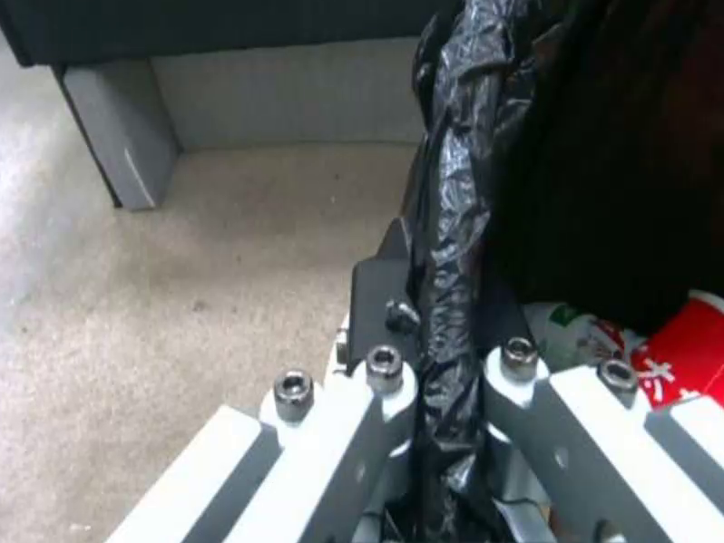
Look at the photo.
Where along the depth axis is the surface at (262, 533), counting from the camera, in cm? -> Somewhere near 6 centimeters.
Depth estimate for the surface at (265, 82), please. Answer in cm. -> Approximately 64 centimeters.
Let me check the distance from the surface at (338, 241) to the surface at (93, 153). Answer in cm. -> Looks like 36 centimeters.
